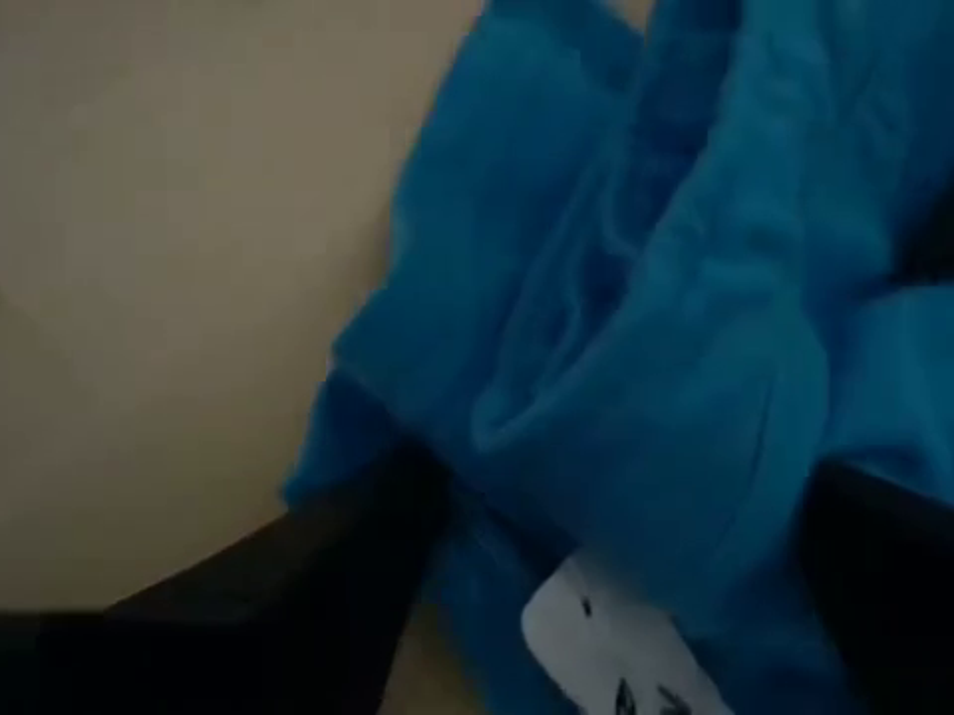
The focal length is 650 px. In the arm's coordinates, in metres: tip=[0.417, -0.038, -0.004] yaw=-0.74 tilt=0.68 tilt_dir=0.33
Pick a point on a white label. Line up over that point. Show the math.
White label: at (599, 636)
Where the gripper would land: (613, 476)
Gap right in the image ≈ -0.007 m
Gap up in the image ≈ -0.023 m
Image right, in the arm's axes = (cos(yaw), sin(yaw)) = (cos(-0.74), sin(-0.74)) = (0.738, -0.674)
Image up, in the arm's axes = (-sin(yaw), cos(yaw)) = (0.674, 0.738)
Move = gap right × image right + gap up × image up = -0.007 × (0.738, -0.674) + (-0.023) × (0.674, 0.738) = (-0.021, -0.012) m
New position = tip + move = (0.417, -0.038) + (-0.021, -0.012) = (0.396, -0.050) m
Distance to move = √((-0.021)² + (-0.012)²) = 0.024 m
Lined up to begin with (within 0.02 m)? 0.024 ≥ 0.02, so no
